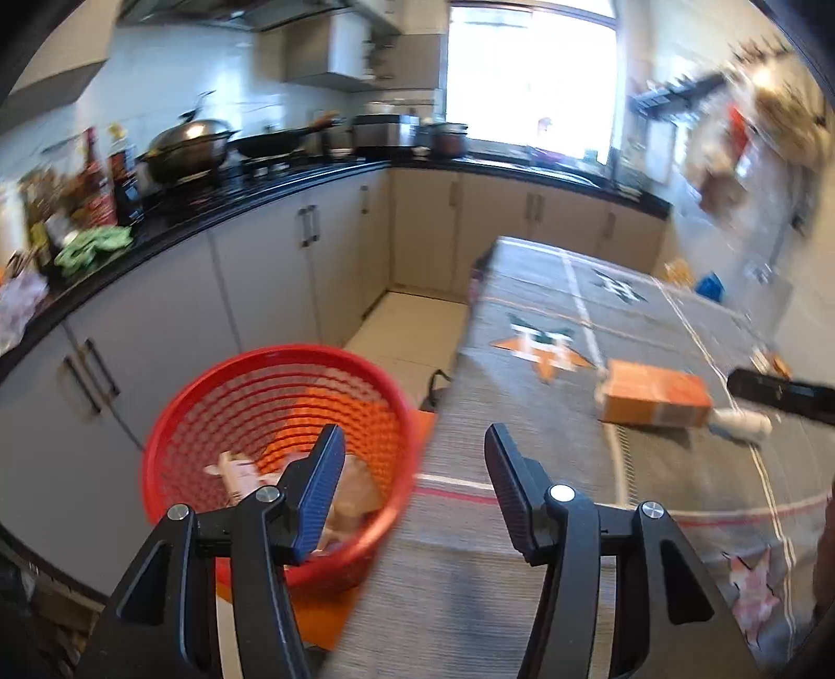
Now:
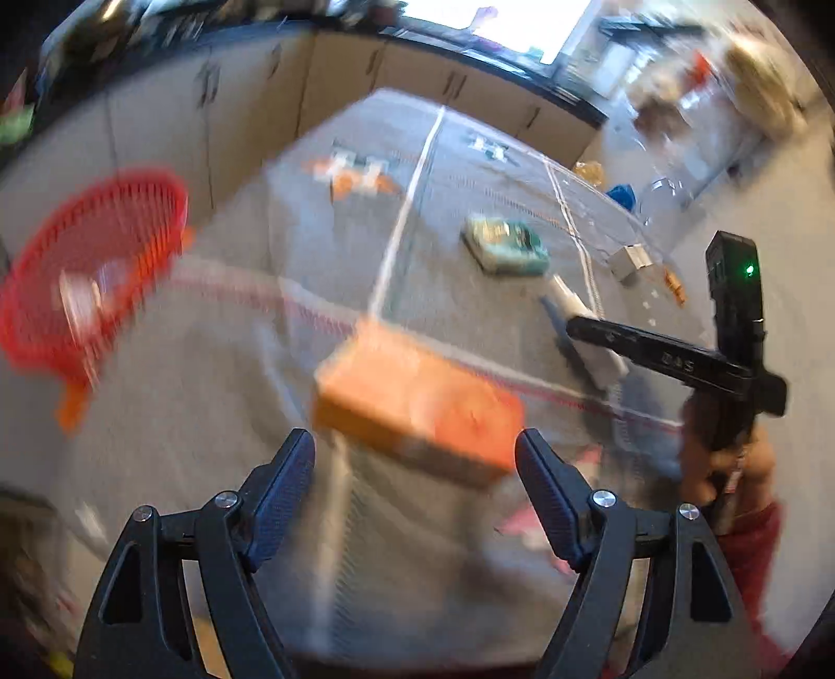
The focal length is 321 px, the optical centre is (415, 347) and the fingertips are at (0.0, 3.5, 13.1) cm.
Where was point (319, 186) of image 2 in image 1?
[527, 370]
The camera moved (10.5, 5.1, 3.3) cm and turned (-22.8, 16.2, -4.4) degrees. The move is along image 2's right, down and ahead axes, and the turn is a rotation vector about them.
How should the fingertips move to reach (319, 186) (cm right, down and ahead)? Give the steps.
Match in image 1: (527, 370)
Lens distortion: too large to triangulate
Depth by eye ≈ 24.0 cm
Right of the camera ≈ -8.2 cm
Down from the camera ≈ -13.7 cm
From the fingertips = (right, down, depth) - fingertips = (-8.2, -13.7, 24.0) - (0.0, 3.5, 13.1) = (-8.2, -17.2, 10.9) cm
Between the fingers? no
